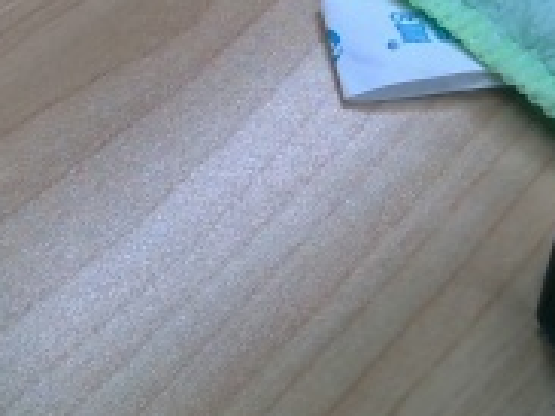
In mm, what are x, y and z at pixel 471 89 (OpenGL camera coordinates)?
(33, 20, -119)

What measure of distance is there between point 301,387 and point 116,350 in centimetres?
2.7

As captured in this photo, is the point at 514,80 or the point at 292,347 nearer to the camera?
the point at 292,347

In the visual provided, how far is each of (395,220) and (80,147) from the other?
5.2cm

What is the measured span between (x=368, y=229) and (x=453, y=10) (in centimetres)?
4.5

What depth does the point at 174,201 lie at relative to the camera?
103 mm

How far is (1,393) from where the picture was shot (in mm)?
88

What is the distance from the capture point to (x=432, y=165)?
4.42 inches

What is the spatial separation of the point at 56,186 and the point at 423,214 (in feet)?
0.19

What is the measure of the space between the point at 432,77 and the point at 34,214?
0.229 ft

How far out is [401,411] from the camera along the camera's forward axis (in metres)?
0.10

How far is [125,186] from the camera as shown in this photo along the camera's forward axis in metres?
0.10

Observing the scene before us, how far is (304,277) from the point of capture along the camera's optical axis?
4.00 inches

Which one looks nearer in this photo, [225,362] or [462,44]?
[225,362]

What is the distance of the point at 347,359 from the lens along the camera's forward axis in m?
0.10

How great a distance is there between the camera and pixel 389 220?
107mm

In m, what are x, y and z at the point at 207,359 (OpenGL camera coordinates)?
(-0.010, -0.022, -0.095)

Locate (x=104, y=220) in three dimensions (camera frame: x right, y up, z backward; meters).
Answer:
(-0.027, -0.002, -0.100)

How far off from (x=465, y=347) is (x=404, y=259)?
15 mm

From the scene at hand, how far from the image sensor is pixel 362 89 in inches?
4.46
